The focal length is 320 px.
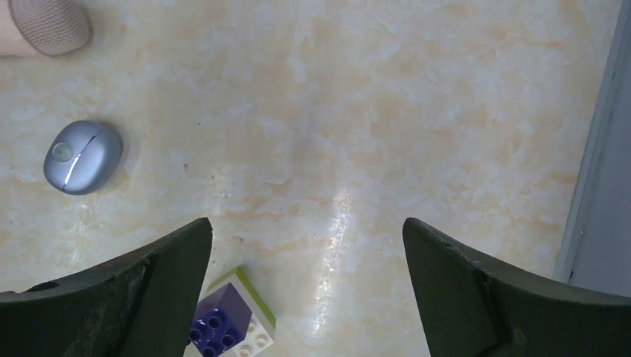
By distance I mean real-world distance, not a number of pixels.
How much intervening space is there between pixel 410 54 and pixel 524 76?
11.7cm

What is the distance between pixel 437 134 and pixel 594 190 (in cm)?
18.0

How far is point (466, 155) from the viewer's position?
311 mm

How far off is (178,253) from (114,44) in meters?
0.256

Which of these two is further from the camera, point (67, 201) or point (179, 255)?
point (67, 201)

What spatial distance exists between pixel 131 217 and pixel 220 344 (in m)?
0.145

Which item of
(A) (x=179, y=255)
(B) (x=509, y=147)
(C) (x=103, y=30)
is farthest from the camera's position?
(B) (x=509, y=147)

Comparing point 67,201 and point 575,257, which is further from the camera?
point 575,257

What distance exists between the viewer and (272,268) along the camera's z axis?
30.1 cm

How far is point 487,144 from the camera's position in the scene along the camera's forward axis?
1.023ft

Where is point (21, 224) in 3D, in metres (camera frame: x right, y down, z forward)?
(-0.259, 0.039, 0.280)

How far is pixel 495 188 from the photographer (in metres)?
0.315

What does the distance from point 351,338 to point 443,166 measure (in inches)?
7.46

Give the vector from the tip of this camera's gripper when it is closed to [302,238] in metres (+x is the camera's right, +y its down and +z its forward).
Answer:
(-0.008, 0.033, 0.152)

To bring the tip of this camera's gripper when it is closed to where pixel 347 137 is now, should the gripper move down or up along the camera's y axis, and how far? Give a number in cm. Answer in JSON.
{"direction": "up", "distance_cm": 6.1}

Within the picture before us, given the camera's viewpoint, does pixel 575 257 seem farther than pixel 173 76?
Yes

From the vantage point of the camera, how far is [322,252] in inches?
11.95

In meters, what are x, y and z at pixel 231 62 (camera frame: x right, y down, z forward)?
(-0.076, -0.106, 0.287)

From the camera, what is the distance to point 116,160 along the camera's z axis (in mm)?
270

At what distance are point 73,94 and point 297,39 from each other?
20.2cm

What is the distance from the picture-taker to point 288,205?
299mm

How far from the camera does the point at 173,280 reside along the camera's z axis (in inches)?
4.19

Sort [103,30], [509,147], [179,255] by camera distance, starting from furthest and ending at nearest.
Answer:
[509,147] > [103,30] > [179,255]

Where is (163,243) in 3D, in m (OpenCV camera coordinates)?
(-0.051, 0.021, 0.107)

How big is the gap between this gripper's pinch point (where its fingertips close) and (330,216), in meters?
0.155

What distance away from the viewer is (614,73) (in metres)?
0.321

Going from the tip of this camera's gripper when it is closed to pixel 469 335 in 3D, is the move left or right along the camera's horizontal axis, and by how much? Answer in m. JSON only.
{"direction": "right", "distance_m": 0.046}
